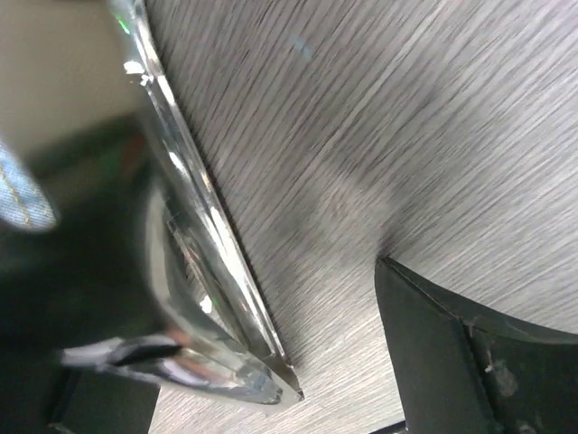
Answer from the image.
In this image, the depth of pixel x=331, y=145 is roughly 0.120 m.
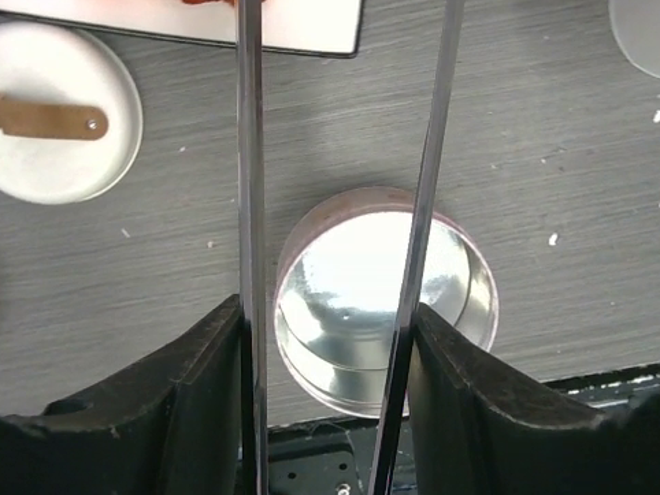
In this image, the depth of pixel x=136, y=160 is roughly 0.344 m.
